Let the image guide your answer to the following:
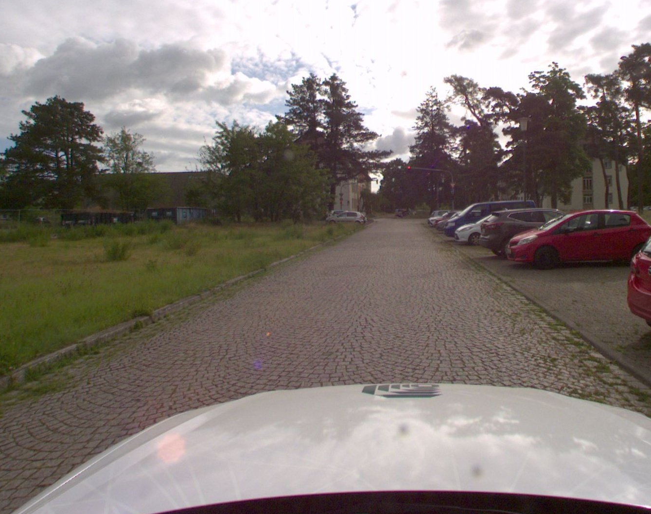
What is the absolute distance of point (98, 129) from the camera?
3224 inches

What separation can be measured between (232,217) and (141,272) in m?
33.7

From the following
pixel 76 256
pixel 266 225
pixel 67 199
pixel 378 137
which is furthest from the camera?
pixel 67 199

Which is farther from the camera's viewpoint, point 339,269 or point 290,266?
point 290,266

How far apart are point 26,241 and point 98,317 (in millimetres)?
22051

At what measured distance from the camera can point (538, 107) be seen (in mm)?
43339

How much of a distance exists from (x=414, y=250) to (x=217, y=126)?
3420 cm

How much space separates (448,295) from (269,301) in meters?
3.15

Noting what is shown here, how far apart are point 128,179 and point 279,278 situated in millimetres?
68748

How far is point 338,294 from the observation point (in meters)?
8.79

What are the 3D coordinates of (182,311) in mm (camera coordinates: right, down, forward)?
(-2312, 865, 8526)

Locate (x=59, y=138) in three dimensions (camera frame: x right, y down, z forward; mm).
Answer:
(-37108, -17007, 72133)

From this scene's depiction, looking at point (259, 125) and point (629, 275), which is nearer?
point (629, 275)

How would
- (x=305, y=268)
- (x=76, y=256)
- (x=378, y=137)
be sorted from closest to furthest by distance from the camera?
1. (x=305, y=268)
2. (x=76, y=256)
3. (x=378, y=137)

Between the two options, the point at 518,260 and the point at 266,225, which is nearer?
the point at 518,260

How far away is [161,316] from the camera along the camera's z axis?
8118mm

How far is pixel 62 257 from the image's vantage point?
18.2 meters

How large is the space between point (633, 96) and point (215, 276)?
153 ft

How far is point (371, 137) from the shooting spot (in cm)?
6576

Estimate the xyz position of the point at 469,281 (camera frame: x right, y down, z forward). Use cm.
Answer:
(320, 52, 1008)

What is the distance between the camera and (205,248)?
2168cm

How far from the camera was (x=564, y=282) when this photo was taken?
9.36 metres

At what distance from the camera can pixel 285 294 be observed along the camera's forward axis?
9.32 metres
